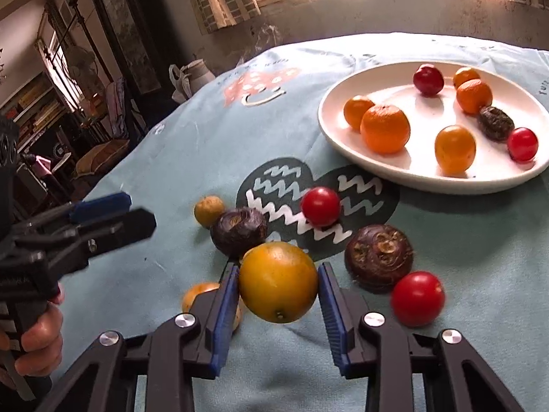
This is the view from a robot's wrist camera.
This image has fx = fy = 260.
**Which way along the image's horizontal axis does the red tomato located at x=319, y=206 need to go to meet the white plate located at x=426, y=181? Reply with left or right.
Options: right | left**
right

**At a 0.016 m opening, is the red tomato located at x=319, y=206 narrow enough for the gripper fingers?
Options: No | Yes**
No

